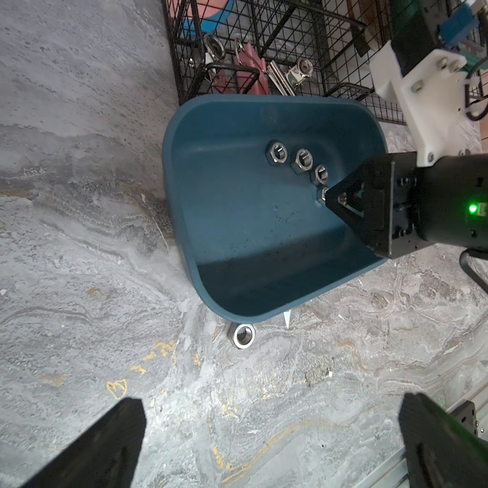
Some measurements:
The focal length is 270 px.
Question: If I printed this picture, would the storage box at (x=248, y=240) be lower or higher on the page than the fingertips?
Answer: higher

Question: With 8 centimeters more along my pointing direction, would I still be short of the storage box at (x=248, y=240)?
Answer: yes

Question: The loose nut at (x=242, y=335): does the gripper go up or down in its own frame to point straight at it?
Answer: down

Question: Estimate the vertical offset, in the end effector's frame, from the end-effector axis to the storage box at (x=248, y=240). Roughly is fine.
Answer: down 3 centimeters

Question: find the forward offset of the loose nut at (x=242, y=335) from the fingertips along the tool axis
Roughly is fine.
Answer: approx. 14 centimeters

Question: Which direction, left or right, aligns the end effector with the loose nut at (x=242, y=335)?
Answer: left

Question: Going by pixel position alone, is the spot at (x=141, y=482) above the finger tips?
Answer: no

